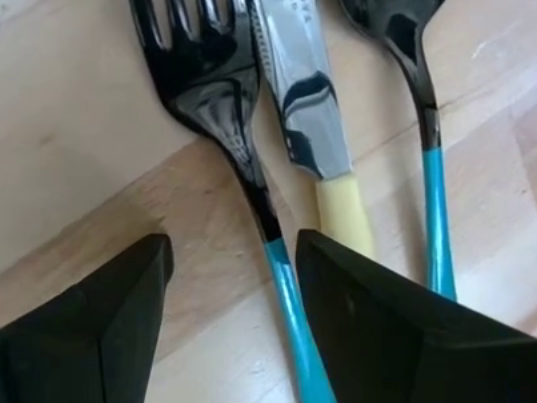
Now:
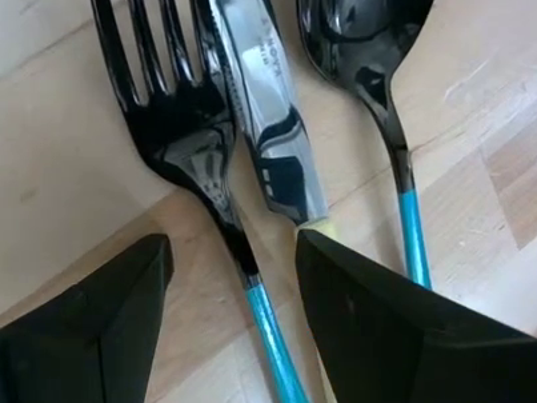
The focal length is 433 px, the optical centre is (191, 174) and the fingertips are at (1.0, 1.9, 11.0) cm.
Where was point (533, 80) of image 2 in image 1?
out of view
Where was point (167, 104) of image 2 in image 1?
[190, 48]
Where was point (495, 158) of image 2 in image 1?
[523, 119]
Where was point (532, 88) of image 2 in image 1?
out of view
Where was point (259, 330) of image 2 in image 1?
[276, 287]
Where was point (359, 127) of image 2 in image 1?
[386, 80]
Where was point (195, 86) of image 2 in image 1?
[220, 28]
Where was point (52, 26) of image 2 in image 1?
out of view
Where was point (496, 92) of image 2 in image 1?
[530, 50]
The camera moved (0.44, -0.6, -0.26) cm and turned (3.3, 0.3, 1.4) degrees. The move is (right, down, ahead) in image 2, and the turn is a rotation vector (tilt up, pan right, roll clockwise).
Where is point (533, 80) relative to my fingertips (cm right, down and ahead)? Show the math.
Match in image 1: out of view, so can't triangulate
Depth by eye ≈ 12.3 cm
Right of the camera ≈ 9.9 cm
Down from the camera ≈ -2.7 cm
Offset = (right, down, depth) - fingertips = (9.9, -2.7, 12.3) - (1.0, 1.9, 11.0) = (8.9, -4.6, 1.3) cm
If I closed now, would that point be between the fingertips? no
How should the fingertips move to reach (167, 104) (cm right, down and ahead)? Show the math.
Match in image 1: (190, 48)
Lens distortion: small
Without the rotation = (190, 48) rotated by (-3.3, -0.3, -1.4) degrees = (185, 75)
Shift in y = 75 - 104 = -29 px
Pixels from centre = 75 - 174 = -99 px
Depth = (focal length × move down - pixels from centre × move ahead) / shift = (433 × (-0.6) - (-99) × (-0.26)) / (-29) = (-259.8 - 25.74) / (-29) = -285.54 / (-29) = 9.8 cm
Right of the camera = (x - centre x) × depth / focal length = (167 - 191) × 9.8 / 433 = -0.5 cm
Down from the camera = (y - centre y) × depth / focal length = (104 - 174) × 9.8 / 433 = -1.6 cm
Offset = (right, down, depth) - fingertips = (-0.5, -1.6, 9.8) - (1.0, 1.9, 11.0) = (-1.5, -3.5, -1.2) cm
If I closed now, would that point be between the fingertips? no
